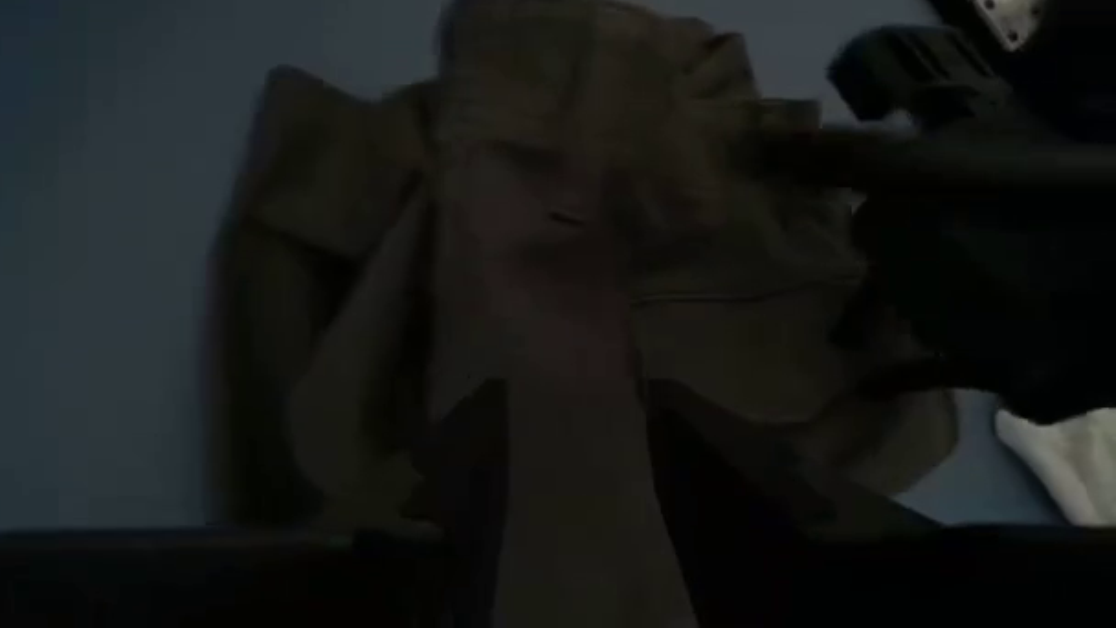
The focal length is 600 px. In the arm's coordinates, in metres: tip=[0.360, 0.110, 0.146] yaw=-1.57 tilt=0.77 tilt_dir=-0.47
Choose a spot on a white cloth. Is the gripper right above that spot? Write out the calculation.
White cloth: pixel (1065, 450)
Going straight down, the gripper lands at: (413, 458)
Gap right in the picture ≈ 0.383 m
Gap up in the picture ≈ 0.013 m
Picture right, in the arm's axes = (cos(yaw), sin(yaw)) = (cos(-1.57), sin(-1.57)) = (0.001, -1.000)
Picture up, in the arm's axes = (-sin(yaw), cos(yaw)) = (1.000, 0.001)
Move = gap right × picture right + gap up × picture up = 0.383 × (0.001, -1.000) + 0.013 × (1.000, 0.001) = (0.013, -0.383) m
Goal = tip + move = (0.360, 0.110) + (0.013, -0.383) = (0.373, -0.273) m
Distance to move = √(0.013² + (-0.383)²) = 0.383 m
Lined up (within 0.02 m)? 0.383 ≥ 0.02, so no
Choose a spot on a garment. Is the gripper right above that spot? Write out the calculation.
Garment: pixel (404, 287)
Going straight down, the gripper lands at: (413, 458)
Gap right in the picture ≈ -0.017 m
Gap up in the picture ≈ 0.056 m
Picture right, in the arm's axes = (cos(yaw), sin(yaw)) = (cos(-1.57), sin(-1.57)) = (0.001, -1.000)
Picture up, in the arm's axes = (-sin(yaw), cos(yaw)) = (1.000, 0.001)
Move = gap right × picture right + gap up × picture up = -0.017 × (0.001, -1.000) + 0.056 × (1.000, 0.001) = (0.056, 0.017) m
Goal = tip + move = (0.360, 0.110) + (0.056, 0.017) = (0.416, 0.127) m
Distance to move = √(0.056² + 0.017²) = 0.059 m
Lined up (within 0.02 m)? 0.059 ≥ 0.02, so no
